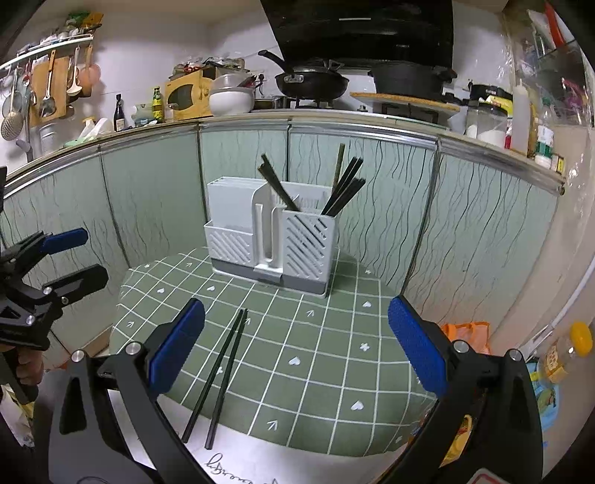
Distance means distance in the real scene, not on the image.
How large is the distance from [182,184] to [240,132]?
0.343 m

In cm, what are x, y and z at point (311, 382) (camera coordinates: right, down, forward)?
(2.2, 19.3, 26.1)

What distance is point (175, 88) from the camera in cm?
101.1

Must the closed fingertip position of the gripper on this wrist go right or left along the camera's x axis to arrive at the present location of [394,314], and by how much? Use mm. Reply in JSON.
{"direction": "right", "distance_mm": 50}

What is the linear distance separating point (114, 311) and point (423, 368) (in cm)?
101.8

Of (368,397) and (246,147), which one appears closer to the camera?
(368,397)

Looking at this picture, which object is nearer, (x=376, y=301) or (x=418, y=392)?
(x=418, y=392)

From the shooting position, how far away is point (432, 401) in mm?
252

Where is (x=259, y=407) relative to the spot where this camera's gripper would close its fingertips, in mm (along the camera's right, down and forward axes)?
(-46, 176, 97)

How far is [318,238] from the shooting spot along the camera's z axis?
0.353 m

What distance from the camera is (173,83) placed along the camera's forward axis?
1.004 meters

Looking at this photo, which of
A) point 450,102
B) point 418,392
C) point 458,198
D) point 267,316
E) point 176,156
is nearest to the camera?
point 418,392

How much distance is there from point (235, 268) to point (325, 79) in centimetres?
78.2

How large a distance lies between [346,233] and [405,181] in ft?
0.829

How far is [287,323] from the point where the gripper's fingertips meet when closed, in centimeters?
24.6

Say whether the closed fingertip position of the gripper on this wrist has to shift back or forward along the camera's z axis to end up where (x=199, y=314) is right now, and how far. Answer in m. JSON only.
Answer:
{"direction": "back", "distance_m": 0.028}

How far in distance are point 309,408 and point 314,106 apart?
113.2 centimetres

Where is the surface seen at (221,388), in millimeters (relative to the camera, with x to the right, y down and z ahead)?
(-96, 196, 241)

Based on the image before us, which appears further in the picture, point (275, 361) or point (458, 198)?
point (458, 198)

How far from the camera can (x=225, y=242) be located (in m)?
0.410

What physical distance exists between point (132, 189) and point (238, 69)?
0.897 meters

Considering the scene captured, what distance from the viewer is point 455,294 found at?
1.906ft

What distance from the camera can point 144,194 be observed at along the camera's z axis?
0.721m

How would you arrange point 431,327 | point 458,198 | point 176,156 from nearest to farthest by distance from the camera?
point 431,327 → point 458,198 → point 176,156

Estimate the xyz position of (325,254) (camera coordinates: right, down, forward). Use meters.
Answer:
(0.048, 0.027, 0.363)

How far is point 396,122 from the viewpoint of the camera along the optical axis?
50.4 cm

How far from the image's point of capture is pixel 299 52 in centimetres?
93.2
